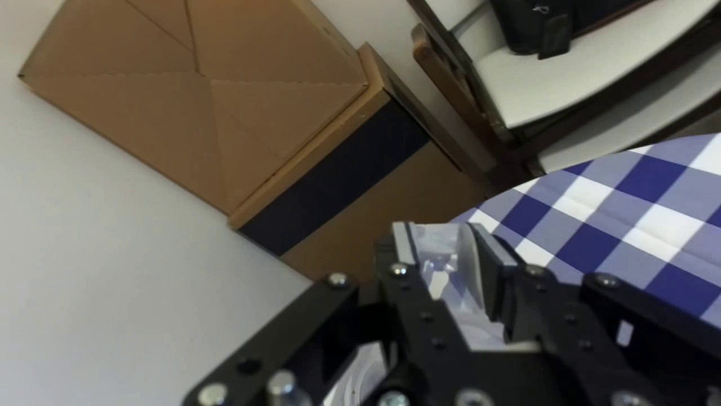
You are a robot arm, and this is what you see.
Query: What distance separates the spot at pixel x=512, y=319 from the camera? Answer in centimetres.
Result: 11.7 centimetres.
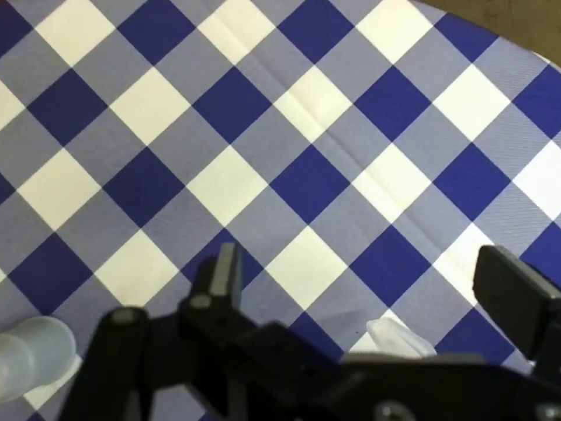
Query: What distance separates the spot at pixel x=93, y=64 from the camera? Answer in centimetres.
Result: 31.8 centimetres.
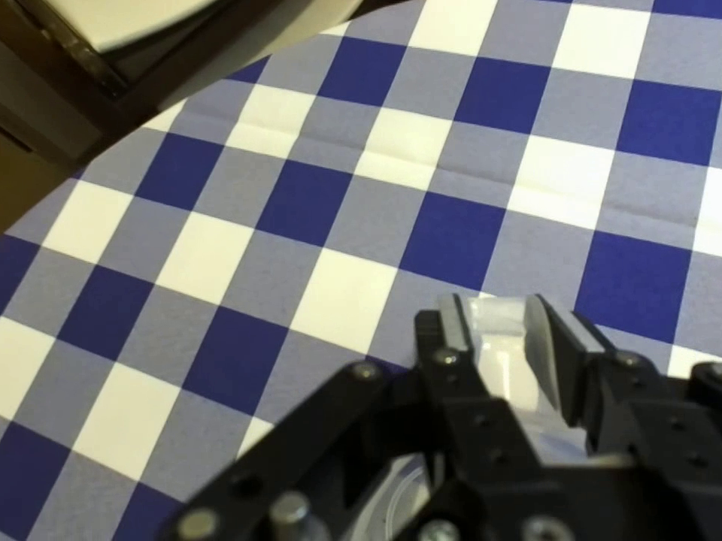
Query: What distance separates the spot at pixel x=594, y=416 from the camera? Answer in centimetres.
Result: 11.1 centimetres.
